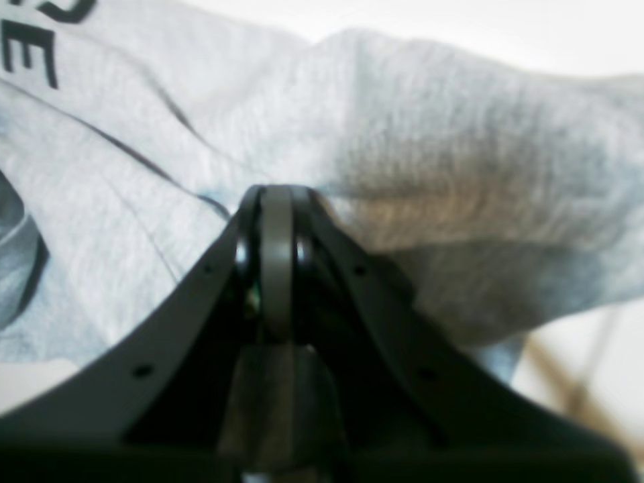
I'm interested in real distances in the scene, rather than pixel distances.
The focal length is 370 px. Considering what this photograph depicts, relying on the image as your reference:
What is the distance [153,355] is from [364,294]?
4.2 centimetres

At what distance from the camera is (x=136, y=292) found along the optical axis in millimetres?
136

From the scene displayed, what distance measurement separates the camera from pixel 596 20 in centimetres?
8.9

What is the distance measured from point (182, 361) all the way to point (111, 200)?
10.7 centimetres

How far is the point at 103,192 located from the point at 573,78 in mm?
155

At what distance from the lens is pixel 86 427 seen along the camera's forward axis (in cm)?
4.5

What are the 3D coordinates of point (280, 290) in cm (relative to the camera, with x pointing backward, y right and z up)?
(-9.1, -1.1, -1.2)

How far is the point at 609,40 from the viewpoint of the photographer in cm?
8.9

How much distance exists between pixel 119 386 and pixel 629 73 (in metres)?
0.121

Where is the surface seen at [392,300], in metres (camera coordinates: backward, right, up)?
(-0.077, 0.014, -0.012)

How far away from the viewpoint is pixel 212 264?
0.275 ft

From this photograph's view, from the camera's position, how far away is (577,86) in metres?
0.092

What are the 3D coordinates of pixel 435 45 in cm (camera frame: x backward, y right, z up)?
(-10.0, 2.9, 5.2)

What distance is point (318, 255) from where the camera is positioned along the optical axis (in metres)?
0.093

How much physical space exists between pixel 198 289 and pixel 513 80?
0.296ft

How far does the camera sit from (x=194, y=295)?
0.243 ft

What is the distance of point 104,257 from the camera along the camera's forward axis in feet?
0.454

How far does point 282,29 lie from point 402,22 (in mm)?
37
